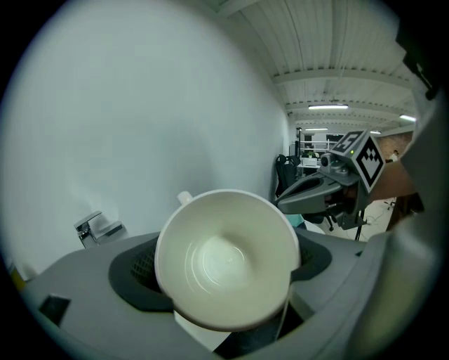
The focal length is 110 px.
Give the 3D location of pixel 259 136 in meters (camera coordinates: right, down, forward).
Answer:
(0.392, -0.488, 1.163)

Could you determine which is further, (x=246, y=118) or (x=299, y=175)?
(x=299, y=175)

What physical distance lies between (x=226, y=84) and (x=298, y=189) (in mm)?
839

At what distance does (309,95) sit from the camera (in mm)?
2172

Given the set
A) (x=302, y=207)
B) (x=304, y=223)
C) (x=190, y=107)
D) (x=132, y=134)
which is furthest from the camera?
(x=304, y=223)

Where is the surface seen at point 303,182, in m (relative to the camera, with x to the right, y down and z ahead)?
(0.136, 0.008, 0.164)

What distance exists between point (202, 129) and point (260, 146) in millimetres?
866

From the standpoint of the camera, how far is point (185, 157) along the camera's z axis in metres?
0.459

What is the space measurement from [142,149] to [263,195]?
1.463 metres

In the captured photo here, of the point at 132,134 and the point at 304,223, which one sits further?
the point at 304,223

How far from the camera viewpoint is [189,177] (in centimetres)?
49.0

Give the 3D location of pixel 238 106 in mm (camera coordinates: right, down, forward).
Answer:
(101, -580, 765)

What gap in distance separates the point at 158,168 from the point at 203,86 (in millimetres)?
505

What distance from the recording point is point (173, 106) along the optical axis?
377 mm

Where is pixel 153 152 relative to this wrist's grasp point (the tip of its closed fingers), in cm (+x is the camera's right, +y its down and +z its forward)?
(-28.4, -14.7, 23.8)

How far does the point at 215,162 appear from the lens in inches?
24.34

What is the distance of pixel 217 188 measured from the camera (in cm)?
65.4

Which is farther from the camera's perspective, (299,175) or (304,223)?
(299,175)

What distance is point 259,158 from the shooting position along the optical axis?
3.915 feet

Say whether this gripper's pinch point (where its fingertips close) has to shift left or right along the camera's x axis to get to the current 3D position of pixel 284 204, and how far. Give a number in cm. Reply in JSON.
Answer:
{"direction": "right", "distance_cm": 8.0}

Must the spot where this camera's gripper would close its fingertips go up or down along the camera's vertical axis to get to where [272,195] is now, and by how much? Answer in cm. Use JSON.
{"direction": "down", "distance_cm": 28.9}

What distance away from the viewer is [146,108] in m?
0.297

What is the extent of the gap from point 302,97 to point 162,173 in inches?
158.73

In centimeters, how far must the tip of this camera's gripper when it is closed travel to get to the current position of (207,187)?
48.8

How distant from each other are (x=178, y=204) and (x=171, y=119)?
0.377 metres

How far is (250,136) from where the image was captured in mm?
960

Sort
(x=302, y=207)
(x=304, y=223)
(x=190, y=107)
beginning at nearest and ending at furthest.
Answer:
(x=302, y=207) < (x=190, y=107) < (x=304, y=223)
